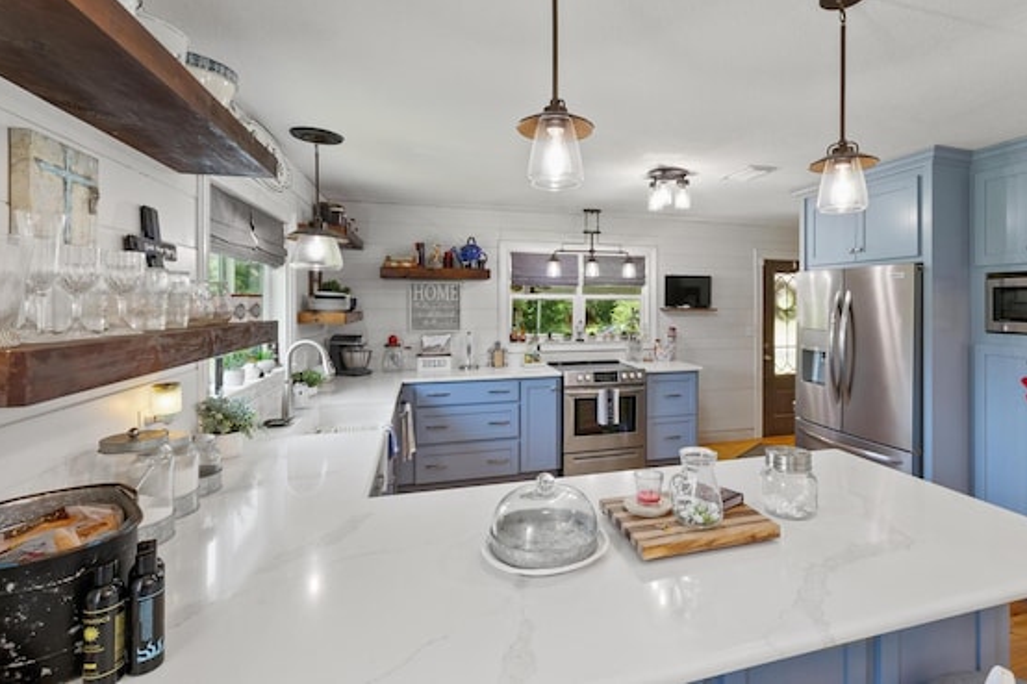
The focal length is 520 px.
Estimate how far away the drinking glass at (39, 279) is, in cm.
77.8
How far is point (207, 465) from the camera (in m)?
1.58
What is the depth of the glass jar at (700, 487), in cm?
128.2
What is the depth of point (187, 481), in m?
1.38
